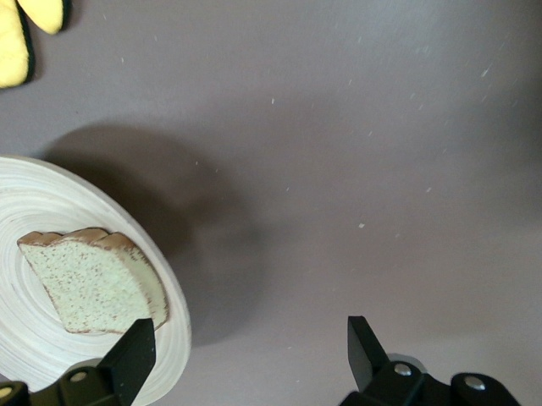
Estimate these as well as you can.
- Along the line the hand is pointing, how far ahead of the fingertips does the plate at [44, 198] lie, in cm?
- 16.3 cm.
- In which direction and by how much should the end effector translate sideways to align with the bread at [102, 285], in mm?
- Best guess: 142 mm left.
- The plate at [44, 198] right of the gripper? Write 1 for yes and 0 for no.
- 0
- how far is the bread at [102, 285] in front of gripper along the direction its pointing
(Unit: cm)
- The bread at [102, 285] is 13.0 cm ahead.
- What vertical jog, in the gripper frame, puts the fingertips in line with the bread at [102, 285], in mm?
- Go 29 mm down.
